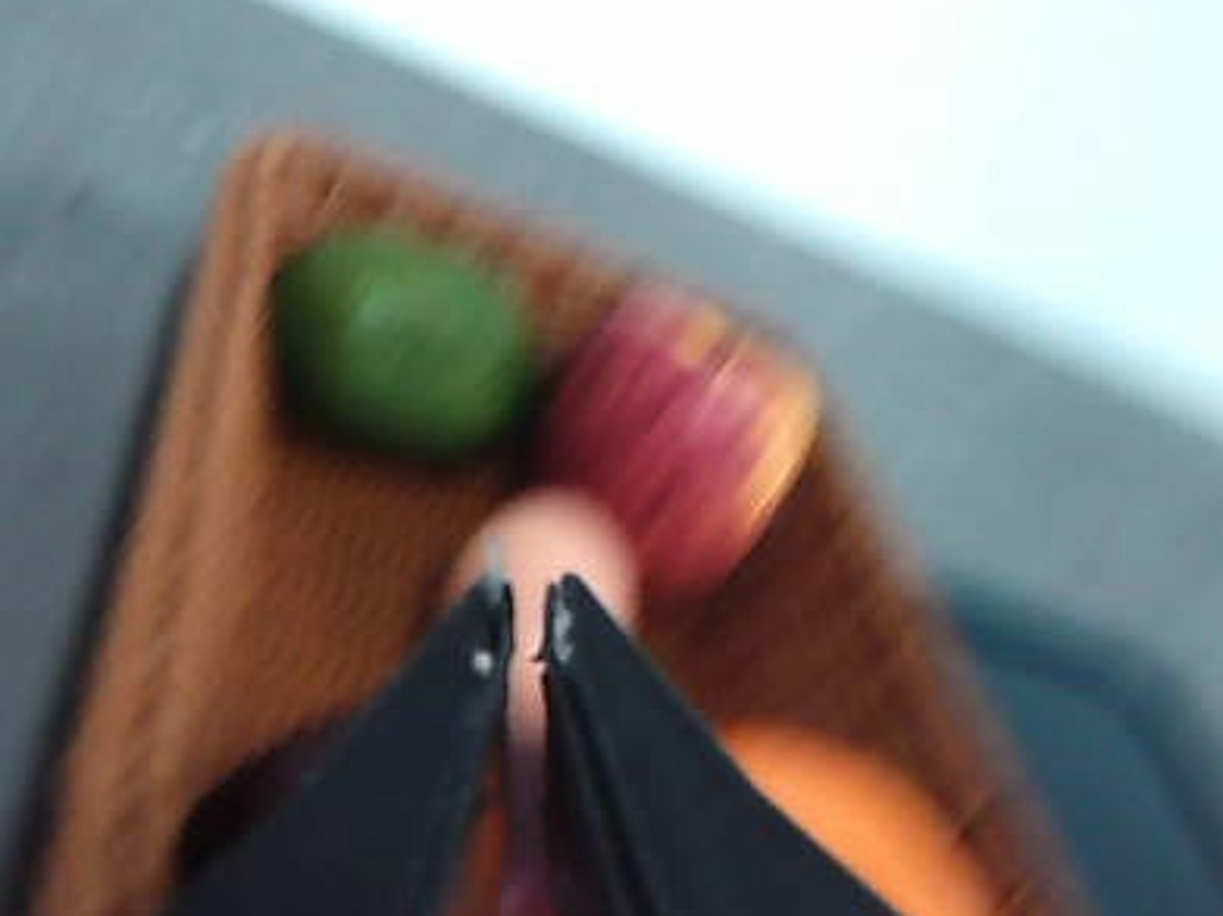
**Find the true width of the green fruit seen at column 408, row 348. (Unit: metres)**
0.069

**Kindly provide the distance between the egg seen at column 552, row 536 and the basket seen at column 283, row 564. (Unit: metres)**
0.065

